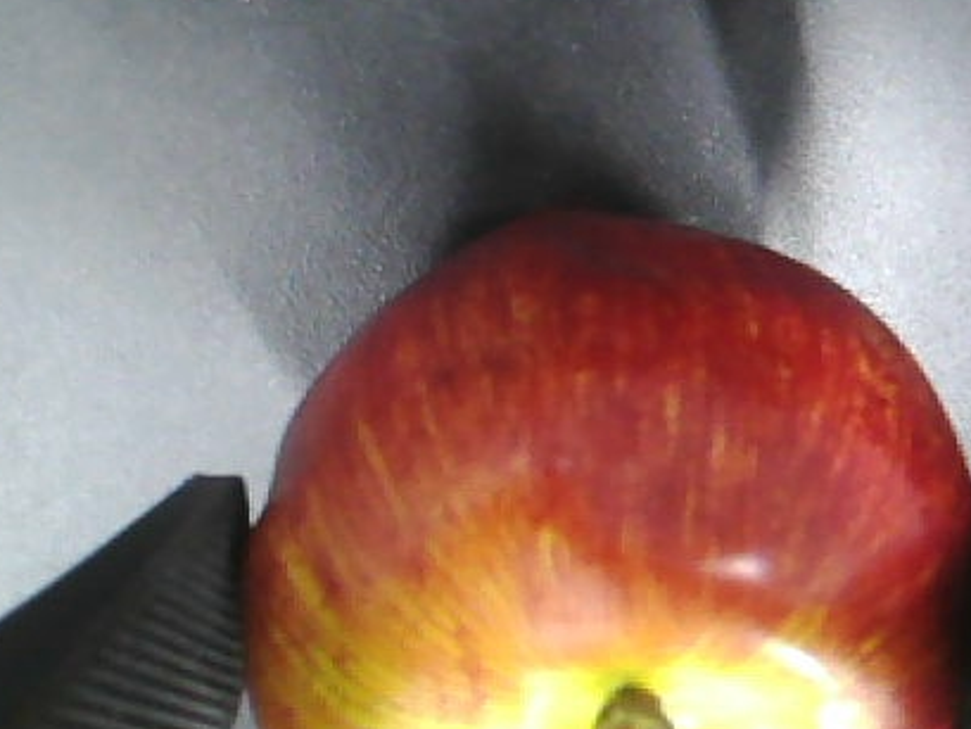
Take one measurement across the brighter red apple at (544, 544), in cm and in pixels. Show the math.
Physical size ≈ 6.1 cm
Endpoints: (252, 544), (967, 544)
Apparent size = 967 − 252 = 715 px
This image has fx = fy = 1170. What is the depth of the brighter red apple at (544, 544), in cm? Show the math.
Distance from the camera = focal length × physical size ÷ apparent size = 1170 × 6.1 ÷ 715 = 10.0 cm
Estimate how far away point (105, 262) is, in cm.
15.4
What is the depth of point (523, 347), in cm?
10.2
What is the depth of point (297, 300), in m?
0.158
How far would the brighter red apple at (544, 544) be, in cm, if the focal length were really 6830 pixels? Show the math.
Distance from the camera = focal length × physical size ÷ apparent size = 6830 × 6.1 ÷ 715 = 58.3 cm
